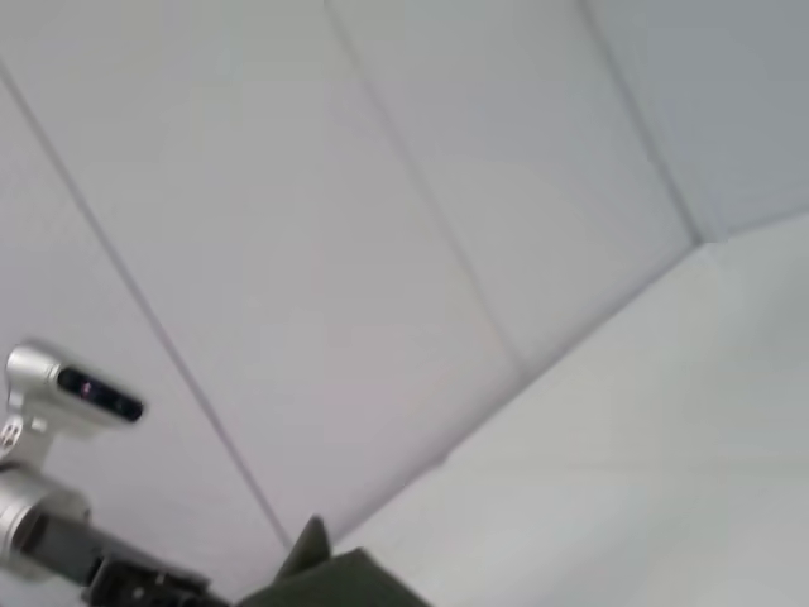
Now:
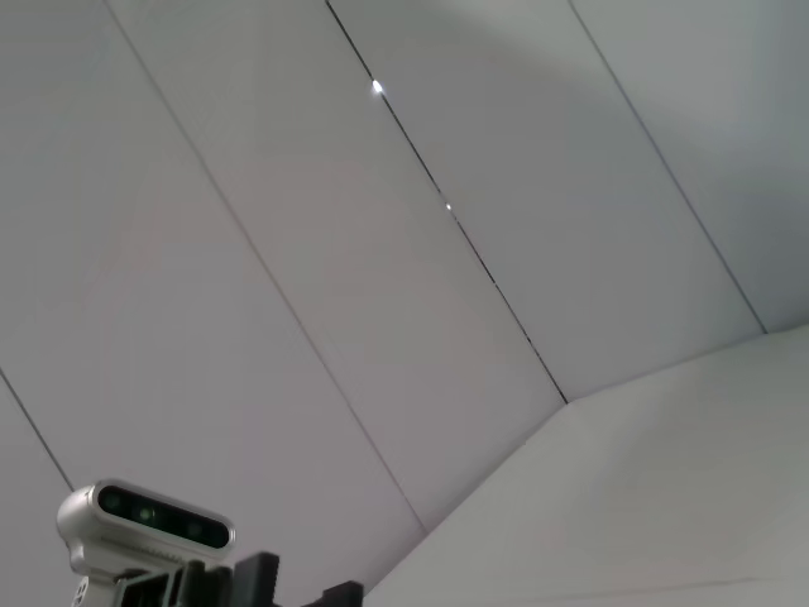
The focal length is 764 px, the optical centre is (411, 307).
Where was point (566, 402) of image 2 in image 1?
[701, 244]
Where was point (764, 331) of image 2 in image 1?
out of view
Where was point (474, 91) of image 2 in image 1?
out of view
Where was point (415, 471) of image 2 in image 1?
[523, 308]
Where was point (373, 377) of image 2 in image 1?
[480, 202]
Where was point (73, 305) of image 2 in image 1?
[146, 102]
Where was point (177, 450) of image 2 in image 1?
[263, 270]
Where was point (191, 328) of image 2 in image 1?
[277, 135]
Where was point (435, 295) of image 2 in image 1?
[556, 109]
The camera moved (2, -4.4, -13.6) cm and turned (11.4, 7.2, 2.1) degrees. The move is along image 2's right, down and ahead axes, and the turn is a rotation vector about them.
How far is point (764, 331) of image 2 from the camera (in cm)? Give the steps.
Match in image 1: out of view, so can't triangulate
Depth by eye ≈ 109.9 cm
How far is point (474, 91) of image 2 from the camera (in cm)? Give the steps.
Match in image 1: out of view, so can't triangulate
Depth by eye ≈ 129.0 cm
